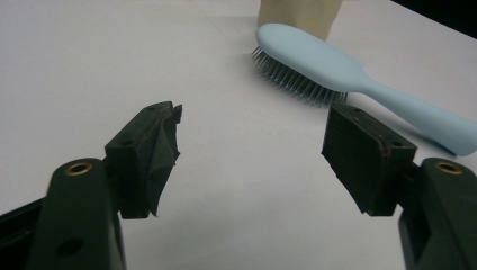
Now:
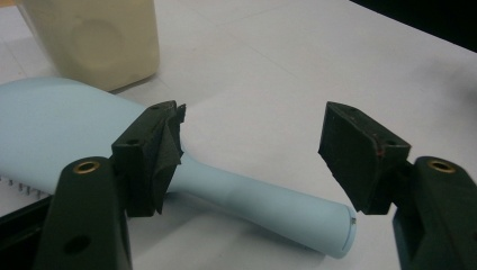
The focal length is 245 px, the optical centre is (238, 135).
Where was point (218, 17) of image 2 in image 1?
[350, 25]
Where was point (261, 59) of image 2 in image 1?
[388, 54]
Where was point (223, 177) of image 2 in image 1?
[393, 91]
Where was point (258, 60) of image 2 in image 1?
[386, 54]
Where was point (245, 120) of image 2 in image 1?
[384, 84]
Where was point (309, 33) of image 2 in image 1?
[424, 47]
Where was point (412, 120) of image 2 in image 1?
out of view
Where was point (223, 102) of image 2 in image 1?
[366, 71]
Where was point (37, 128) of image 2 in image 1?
[294, 43]
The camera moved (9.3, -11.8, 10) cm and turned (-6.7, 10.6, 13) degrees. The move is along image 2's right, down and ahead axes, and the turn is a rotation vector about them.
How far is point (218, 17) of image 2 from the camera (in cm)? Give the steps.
Match in image 1: (350, 25)
Lens distortion: small
With the camera's turn undone = (350, 25) rotated by (6.7, -10.6, -13) degrees = (274, -22)
Shift in x = 274 - 218 = 56 px
Pixels from centre = 274 - 238 = 36 px
Depth = (focal length * move right - pixels from centre * move ahead) / shift = (245 * 9.3 - 36 * 10) / 56 = (2278.5 - 360) / 56 = 1918.5 / 56 = 34.3 cm
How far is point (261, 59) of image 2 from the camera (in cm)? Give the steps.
Match in image 1: (388, 54)
Lens distortion: small
With the camera's turn undone = (388, 54) rotated by (6.7, -10.6, -13) degrees = (314, 3)
Shift in y = 3 - 59 = -56 px
Pixels from centre = 3 - 135 = -132 px
Depth = (focal length * move down - pixels from centre * move ahead) / shift = (245 * (-11.8) - (-132) * 10) / (-56) = (-2891 - (-1320)) / (-56) = -1571 / (-56) = 28.1 cm
